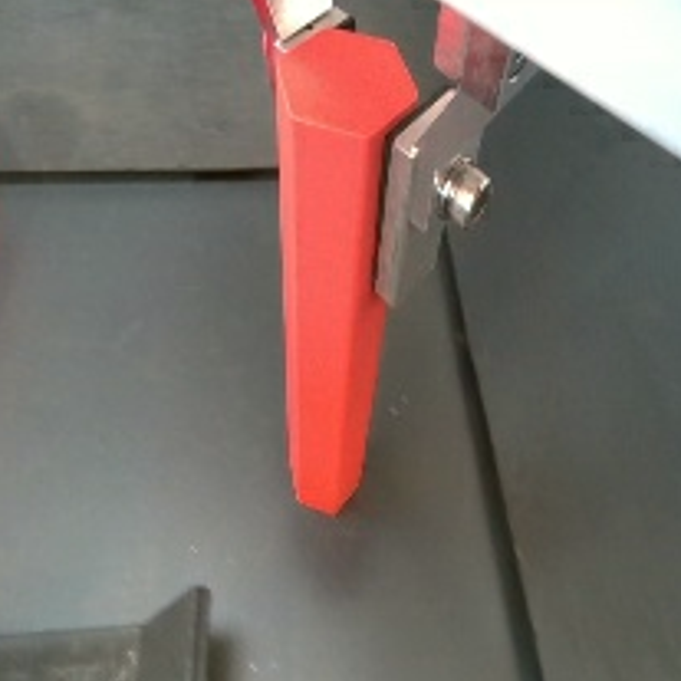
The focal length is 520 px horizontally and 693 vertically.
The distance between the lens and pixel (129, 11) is 12 in.
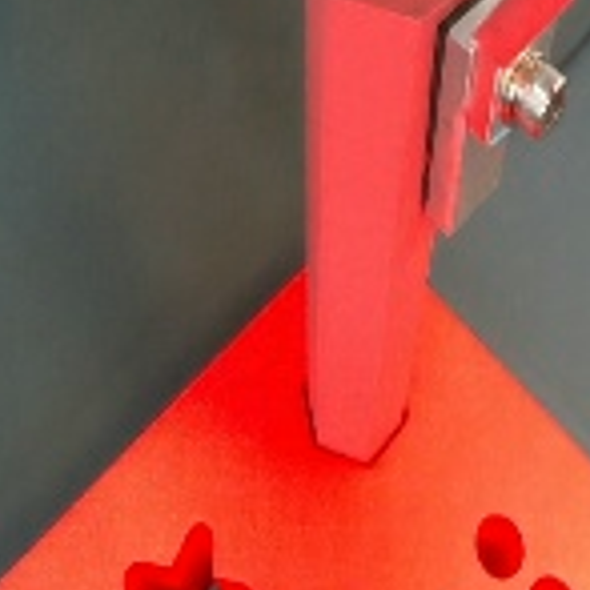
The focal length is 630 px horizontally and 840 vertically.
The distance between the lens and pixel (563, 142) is 13 in.
